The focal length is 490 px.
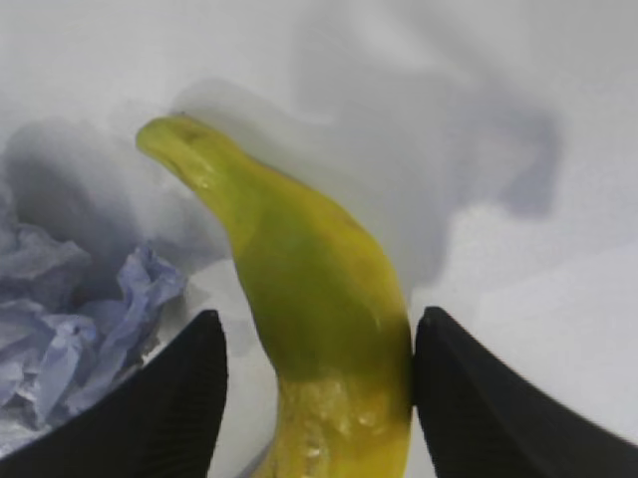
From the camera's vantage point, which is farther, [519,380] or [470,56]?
[470,56]

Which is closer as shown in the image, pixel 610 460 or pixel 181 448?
pixel 610 460

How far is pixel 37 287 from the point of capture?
0.12 metres

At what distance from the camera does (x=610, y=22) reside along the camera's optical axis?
10.5 cm

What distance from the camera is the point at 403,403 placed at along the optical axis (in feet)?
0.36

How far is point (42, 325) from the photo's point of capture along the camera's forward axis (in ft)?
0.37

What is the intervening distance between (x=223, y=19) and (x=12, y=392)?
3.68 inches

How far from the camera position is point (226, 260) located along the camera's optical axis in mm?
134

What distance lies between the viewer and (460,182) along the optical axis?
0.12 metres

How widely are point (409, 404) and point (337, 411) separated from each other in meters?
0.02

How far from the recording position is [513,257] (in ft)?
0.42

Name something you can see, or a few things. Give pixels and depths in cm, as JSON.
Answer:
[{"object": "banana", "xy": [319, 300], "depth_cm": 10.3}]

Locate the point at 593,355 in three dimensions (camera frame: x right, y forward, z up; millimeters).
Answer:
(75, 136, -37)

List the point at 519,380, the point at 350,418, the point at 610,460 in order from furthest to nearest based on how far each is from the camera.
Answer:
the point at 350,418, the point at 519,380, the point at 610,460

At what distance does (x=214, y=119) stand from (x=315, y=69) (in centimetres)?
2.7

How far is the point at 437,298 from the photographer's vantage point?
0.437ft

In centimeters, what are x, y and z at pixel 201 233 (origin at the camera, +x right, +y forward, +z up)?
(-3.2, 13.1, -0.4)
